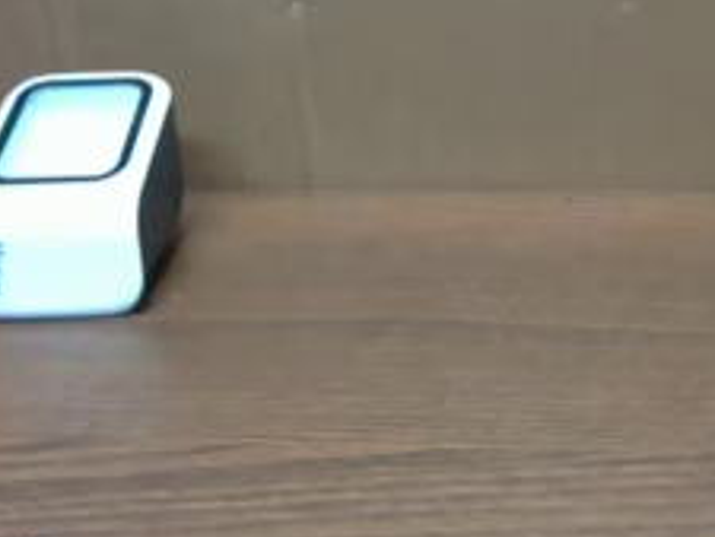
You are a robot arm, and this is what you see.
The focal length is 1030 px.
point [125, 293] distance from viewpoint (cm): 52.8
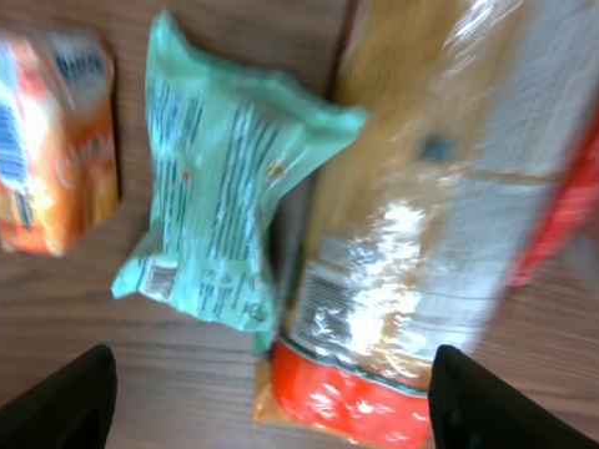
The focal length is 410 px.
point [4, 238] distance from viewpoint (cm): 14.0
